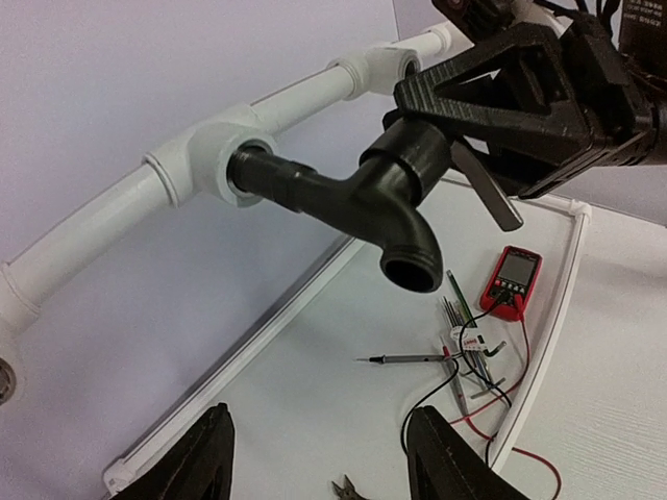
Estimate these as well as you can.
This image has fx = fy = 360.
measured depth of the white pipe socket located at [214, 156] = 0.15 m
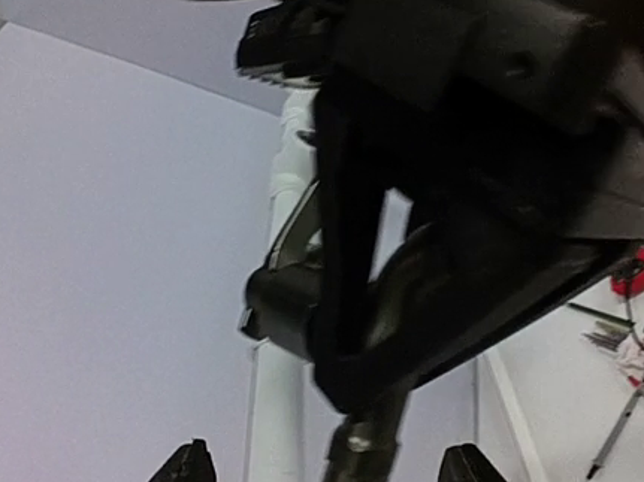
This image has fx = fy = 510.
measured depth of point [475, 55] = 0.07 m
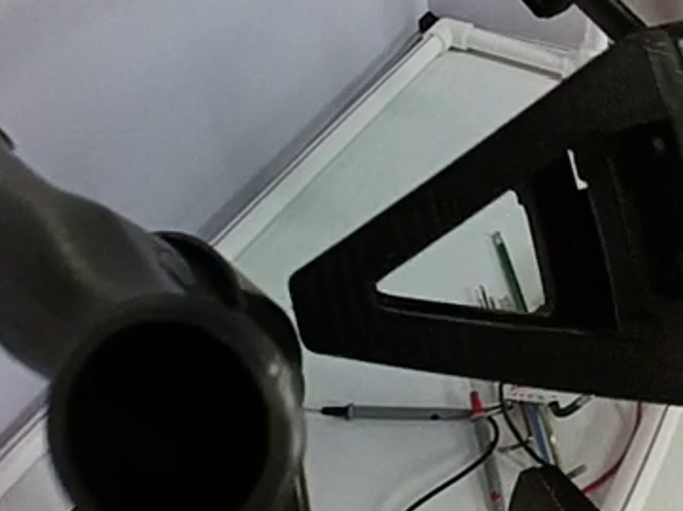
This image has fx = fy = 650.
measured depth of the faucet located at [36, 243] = 0.06 m
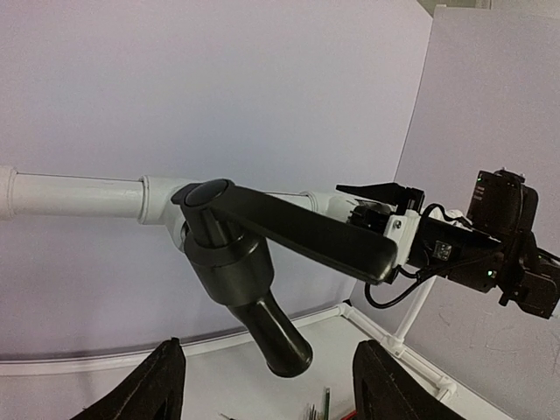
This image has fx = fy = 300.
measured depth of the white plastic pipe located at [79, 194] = 0.16 m
